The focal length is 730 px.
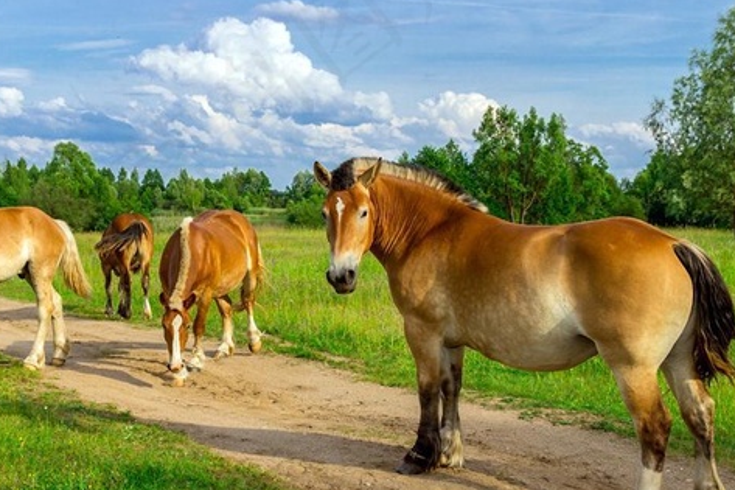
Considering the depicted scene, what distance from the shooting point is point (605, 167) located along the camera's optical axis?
53.5 meters

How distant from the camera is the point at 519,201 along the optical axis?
4403 centimetres

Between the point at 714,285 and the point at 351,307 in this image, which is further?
the point at 351,307

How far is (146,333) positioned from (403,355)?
516cm

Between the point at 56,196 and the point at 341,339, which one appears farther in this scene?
the point at 56,196

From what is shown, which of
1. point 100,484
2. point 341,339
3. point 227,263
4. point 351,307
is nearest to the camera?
point 100,484

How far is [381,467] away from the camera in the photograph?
684 centimetres

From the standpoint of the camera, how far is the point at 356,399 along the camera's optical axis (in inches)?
387

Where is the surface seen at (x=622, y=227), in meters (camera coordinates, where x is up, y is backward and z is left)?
(0.13, -5.80, -1.93)

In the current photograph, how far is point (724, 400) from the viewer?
9610mm

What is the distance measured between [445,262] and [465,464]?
2.04 meters

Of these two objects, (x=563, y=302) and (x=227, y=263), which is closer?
(x=563, y=302)

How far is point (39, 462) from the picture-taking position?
20.3ft

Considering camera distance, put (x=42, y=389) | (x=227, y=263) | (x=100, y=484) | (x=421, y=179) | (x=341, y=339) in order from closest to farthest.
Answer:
(x=100, y=484) < (x=421, y=179) < (x=42, y=389) < (x=227, y=263) < (x=341, y=339)

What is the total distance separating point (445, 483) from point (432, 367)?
0.99 metres

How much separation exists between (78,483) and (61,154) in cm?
7500

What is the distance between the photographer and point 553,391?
1035cm

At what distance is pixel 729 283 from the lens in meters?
17.8

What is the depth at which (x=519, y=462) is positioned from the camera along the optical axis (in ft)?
24.0

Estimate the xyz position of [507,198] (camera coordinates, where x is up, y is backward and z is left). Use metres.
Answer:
(2.72, -43.64, -8.07)

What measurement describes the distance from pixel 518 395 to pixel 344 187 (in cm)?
484

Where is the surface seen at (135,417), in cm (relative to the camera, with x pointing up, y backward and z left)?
(-198, -823, 265)

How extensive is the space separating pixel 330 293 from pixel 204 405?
9.06 meters
